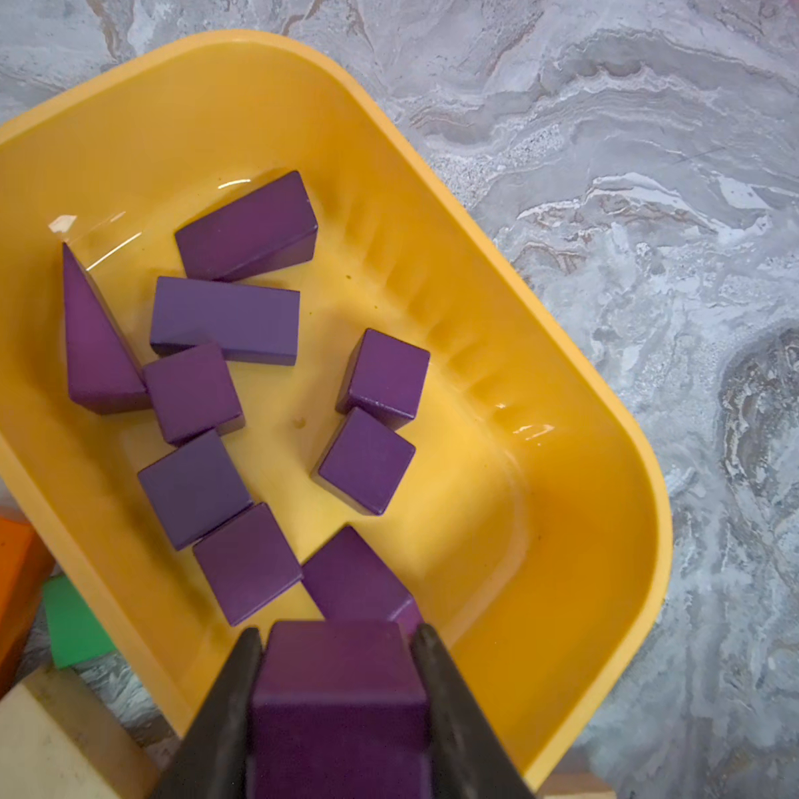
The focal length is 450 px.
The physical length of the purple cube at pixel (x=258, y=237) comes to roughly 0.06 m.
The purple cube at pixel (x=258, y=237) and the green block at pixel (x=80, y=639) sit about 0.16 m from each other.
